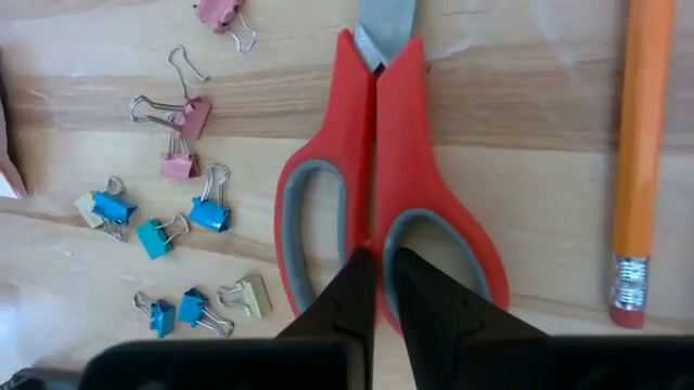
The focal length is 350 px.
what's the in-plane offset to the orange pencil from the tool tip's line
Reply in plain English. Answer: Correction is 49 millimeters to the right and 42 millimeters up.
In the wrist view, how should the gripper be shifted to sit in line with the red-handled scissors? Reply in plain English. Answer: Move 3 millimeters to the left and 34 millimeters up to align with the red-handled scissors.
